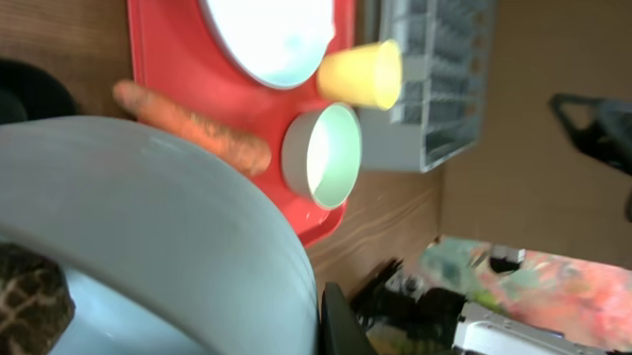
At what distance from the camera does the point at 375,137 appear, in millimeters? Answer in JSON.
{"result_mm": 520}

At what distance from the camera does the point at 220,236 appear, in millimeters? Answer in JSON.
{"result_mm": 64}

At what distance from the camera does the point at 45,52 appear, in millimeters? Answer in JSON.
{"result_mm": 197}

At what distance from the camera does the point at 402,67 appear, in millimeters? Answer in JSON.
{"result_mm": 481}

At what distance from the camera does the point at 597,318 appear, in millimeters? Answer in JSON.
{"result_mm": 1880}

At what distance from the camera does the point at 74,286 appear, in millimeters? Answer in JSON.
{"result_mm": 106}

